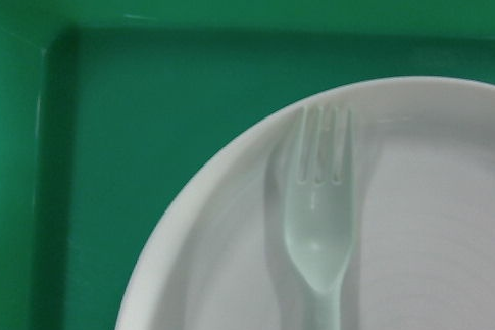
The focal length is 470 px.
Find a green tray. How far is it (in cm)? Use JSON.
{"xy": [128, 48], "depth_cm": 16.7}
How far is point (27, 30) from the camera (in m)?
0.157
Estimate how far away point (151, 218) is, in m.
0.163
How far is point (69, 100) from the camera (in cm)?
16.5
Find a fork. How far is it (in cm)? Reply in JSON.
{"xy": [318, 194], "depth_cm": 15.4}
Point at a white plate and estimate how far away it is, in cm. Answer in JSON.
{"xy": [482, 299], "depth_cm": 15.7}
